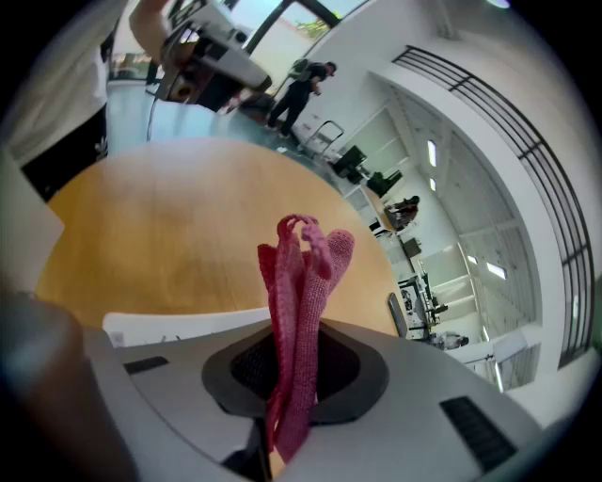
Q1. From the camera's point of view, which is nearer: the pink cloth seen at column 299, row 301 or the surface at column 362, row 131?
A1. the pink cloth seen at column 299, row 301

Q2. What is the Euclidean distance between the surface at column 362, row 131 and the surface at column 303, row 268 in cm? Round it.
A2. 463 cm

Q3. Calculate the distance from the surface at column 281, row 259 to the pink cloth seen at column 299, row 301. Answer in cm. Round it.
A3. 3 cm

